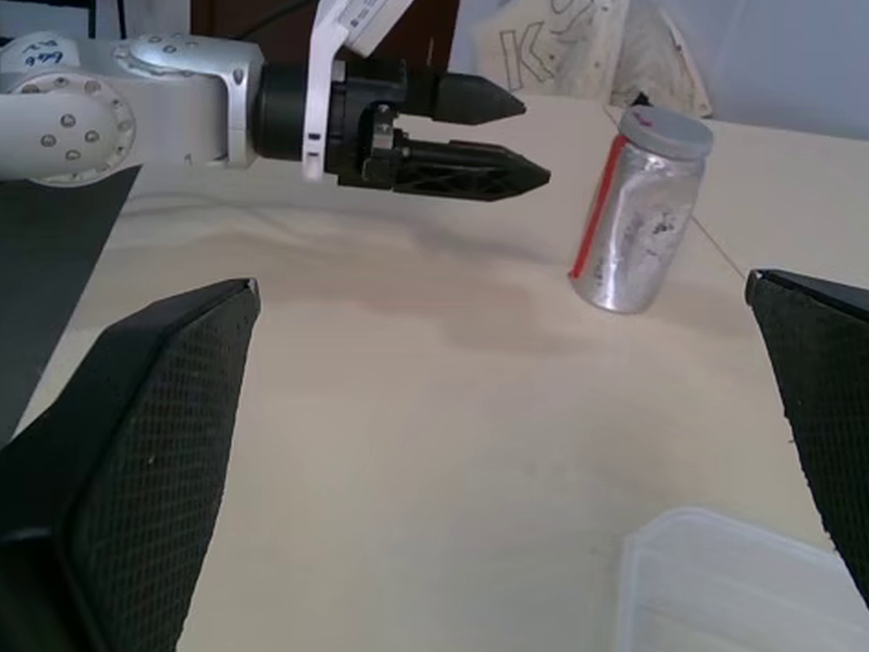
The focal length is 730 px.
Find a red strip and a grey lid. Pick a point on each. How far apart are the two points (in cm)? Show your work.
Red strip: at (620, 142), depth ≈ 38.3 cm
Grey lid: at (656, 129), depth ≈ 37.3 cm
Difference in the image plane ≈ 1.7 cm
Depth difference = 38.3 − 37.3 = 1.0 cm
Total distance = √(difference in the image plane² + depth difference²) = √(1.7² + 1.0²) = 2.0 cm
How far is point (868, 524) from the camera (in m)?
0.07
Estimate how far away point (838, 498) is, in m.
0.08
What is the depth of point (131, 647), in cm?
6.2
